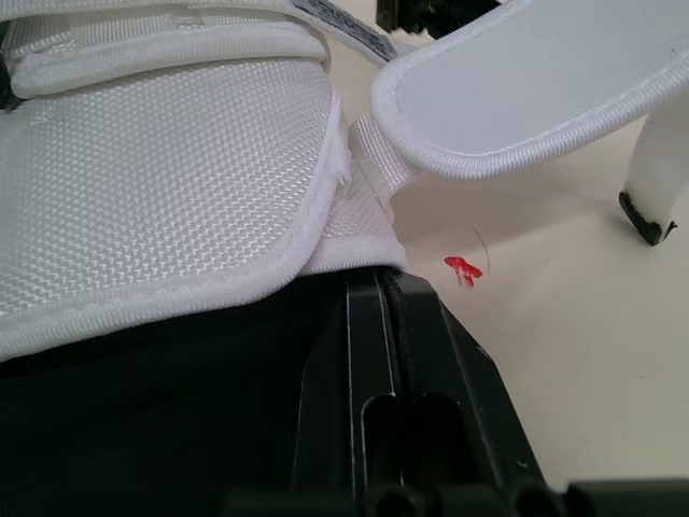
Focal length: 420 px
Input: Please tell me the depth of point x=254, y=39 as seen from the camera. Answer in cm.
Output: Close to 9.3 centimetres.
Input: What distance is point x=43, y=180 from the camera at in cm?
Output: 7.8 centimetres.
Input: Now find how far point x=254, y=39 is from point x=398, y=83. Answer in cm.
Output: I get 3.4 centimetres.
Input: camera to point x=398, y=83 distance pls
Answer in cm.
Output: About 9.7 centimetres.
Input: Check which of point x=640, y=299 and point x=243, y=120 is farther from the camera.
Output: The more distant is point x=640, y=299.
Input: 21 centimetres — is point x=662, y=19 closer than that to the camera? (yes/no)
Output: Yes
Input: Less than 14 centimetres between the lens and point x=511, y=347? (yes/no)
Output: Yes
